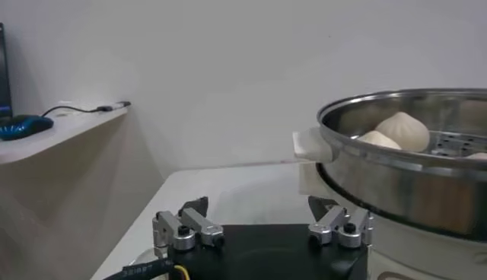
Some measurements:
distance the spot at (153, 28) to the steamer located at (403, 178) ... 24.9 inches
nearer to lens (the spot at (257, 92) / the spot at (93, 247)) ... The spot at (257, 92)
range to the spot at (153, 28) ... 24.4 inches
the steamer located at (403, 178) depth ... 8.6 inches
spatial distance the spot at (163, 58) to the spot at (159, 47) ... 1.1 inches
distant one of the spot at (420, 151), the spot at (159, 47) ... The spot at (159, 47)
farthest of the spot at (151, 196) and the spot at (163, 58) ... The spot at (151, 196)
line length the spot at (93, 247) to the spot at (257, 92) ... 31.8 inches
